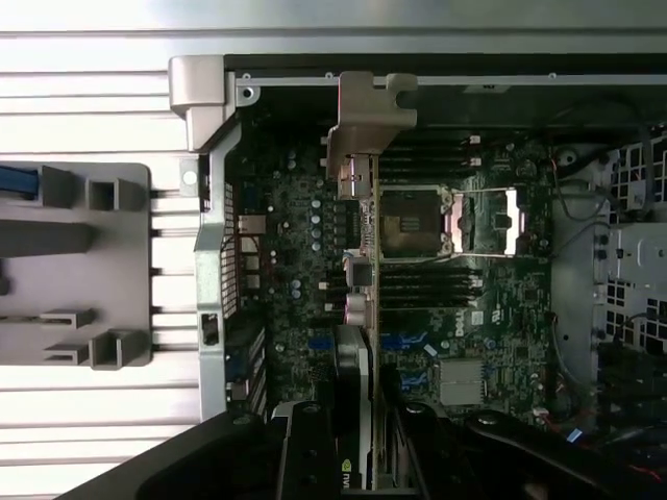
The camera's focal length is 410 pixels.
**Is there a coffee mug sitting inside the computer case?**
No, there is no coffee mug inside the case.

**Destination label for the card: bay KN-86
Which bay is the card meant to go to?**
The card is meant to go to bay KN-86.

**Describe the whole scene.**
A black gripper holds an expansion card on edge above an open computer case with a green circuit board inside. The case rests on a ridged, silvery metal surface. A grey holder with raised slots sits off to the left.

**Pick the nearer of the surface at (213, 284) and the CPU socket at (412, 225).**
The nearer one is the surface at (213, 284).

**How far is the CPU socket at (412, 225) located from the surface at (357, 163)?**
10.4 inches or so.

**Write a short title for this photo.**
Gripper holding a card over an open computer

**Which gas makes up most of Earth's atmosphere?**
Nitrogen

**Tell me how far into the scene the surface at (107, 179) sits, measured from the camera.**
Estimated at 14.7 inches.

